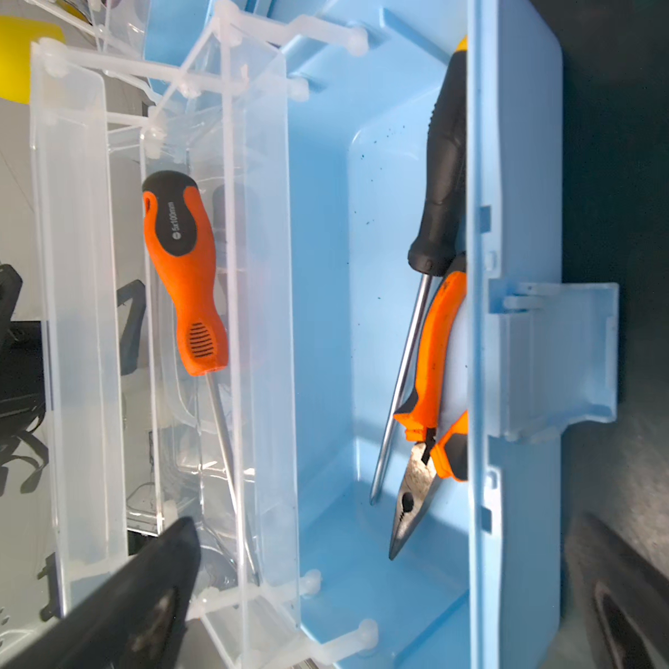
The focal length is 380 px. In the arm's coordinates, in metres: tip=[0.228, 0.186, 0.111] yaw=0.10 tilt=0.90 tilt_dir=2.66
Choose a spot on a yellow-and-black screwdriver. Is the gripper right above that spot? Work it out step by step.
Yellow-and-black screwdriver: at (432, 252)
Going straight down, the gripper lands at: (541, 453)
Gap right in the picture ≈ -0.041 m
Gap up in the picture ≈ 0.084 m
Picture right, in the arm's axes = (cos(yaw), sin(yaw)) = (cos(0.10), sin(0.10)) = (0.995, 0.100)
Picture up, in the arm's axes = (-sin(yaw), cos(yaw)) = (-0.100, 0.995)
Move = gap right × picture right + gap up × picture up = -0.041 × (0.995, 0.100) + 0.084 × (-0.100, 0.995) = (-0.049, 0.079) m
Goal = tip + move = (0.228, 0.186) + (-0.049, 0.079) = (0.179, 0.265) m
Distance to move = √((-0.049)² + 0.079²) = 0.093 m
Lined up (within 0.02 m)? 0.093 ≥ 0.02, so no
